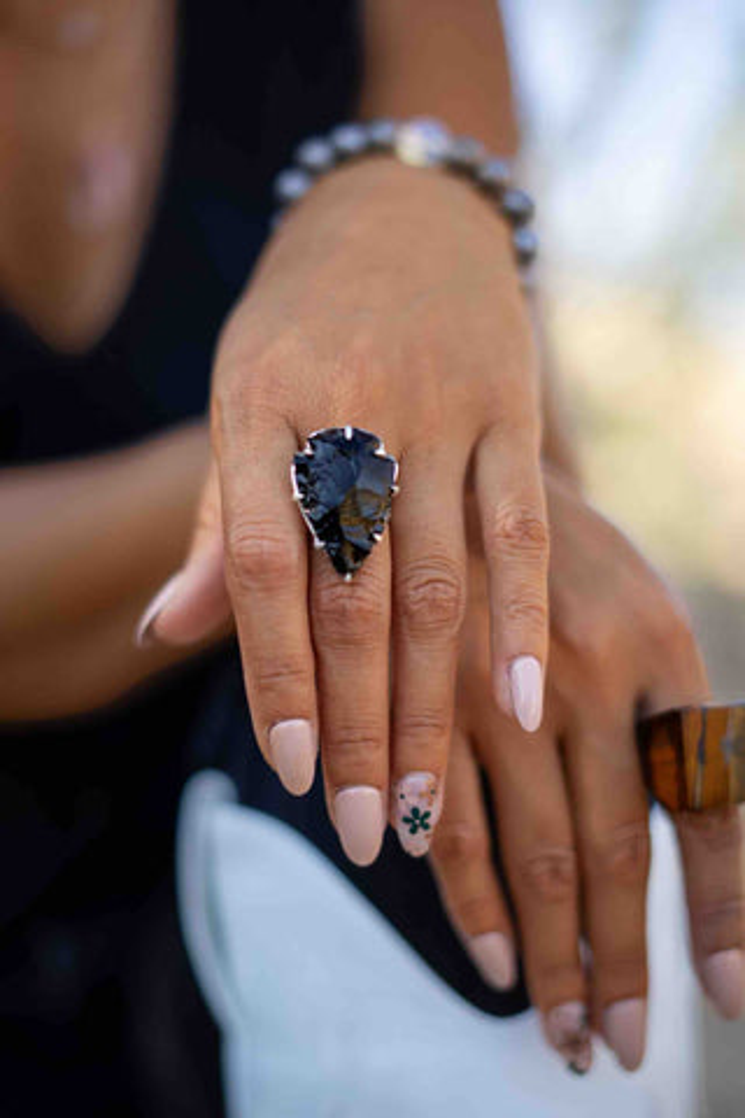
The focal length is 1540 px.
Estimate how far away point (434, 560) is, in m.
0.320
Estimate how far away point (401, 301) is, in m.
0.356
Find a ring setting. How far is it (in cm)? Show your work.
Position in the image: (345, 492)
Endpoints: (341, 427), (350, 578)
Size in the image = √((350 - 341)² + (578 - 427)²) = 151 px
Real size ≈ 3.1 cm
Distance = focal length × real size / size in the image = 1540 × 3.1 / 151 = 31.6 cm
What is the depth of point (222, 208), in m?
0.524
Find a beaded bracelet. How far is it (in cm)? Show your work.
Position in the image: (415, 154)
Endpoints: (301, 145), (531, 199)
Size in the image = √((531 - 301)² + (199 - 145)²) = 236 px
Real size ≈ 6.7 cm
Distance = focal length × real size / size in the image = 1540 × 6.7 / 236 = 43.7 cm
